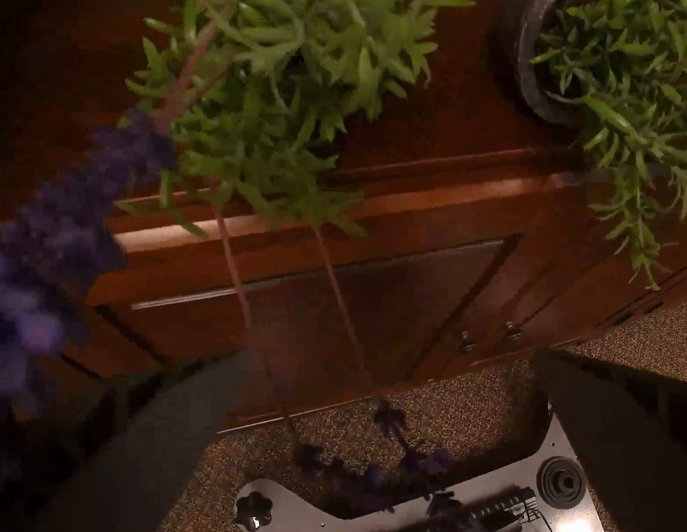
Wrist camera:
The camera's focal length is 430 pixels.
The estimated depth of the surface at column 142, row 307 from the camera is 0.265 meters.
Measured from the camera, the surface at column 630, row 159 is 0.181 meters away.
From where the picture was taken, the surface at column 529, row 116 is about 0.256 meters away.
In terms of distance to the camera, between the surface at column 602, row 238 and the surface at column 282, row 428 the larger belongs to the surface at column 282, row 428.
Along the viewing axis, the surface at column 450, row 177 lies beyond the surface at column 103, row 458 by 0.169 meters.
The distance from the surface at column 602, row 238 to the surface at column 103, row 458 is 0.389 meters.
